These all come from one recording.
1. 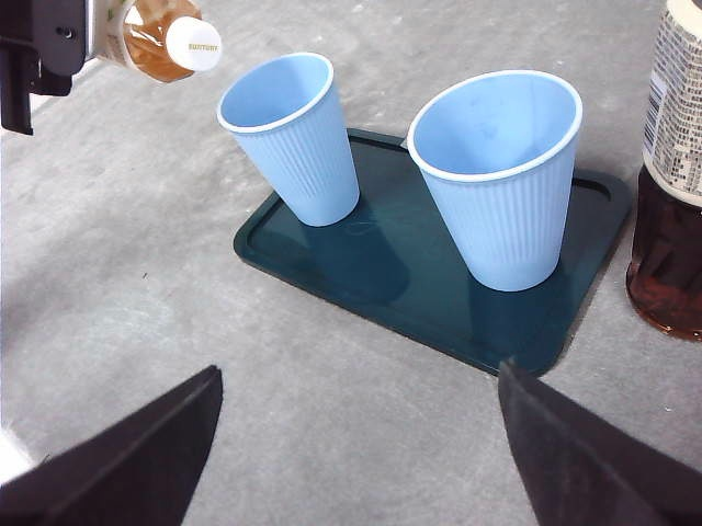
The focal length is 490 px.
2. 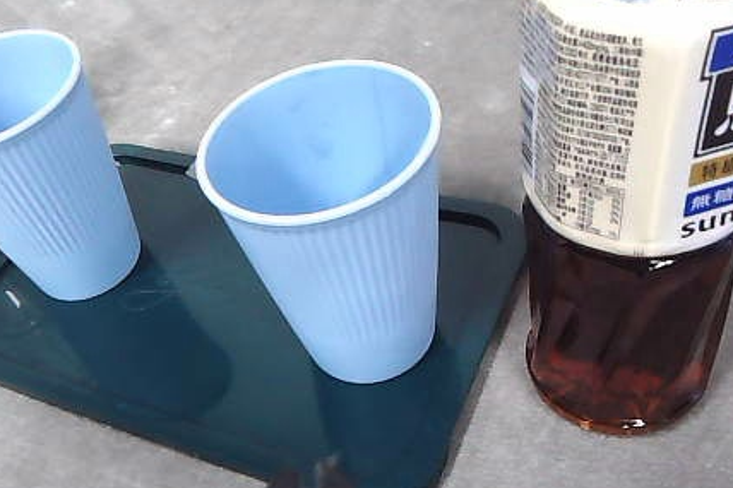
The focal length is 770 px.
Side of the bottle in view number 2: right.
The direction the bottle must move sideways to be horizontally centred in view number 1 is right.
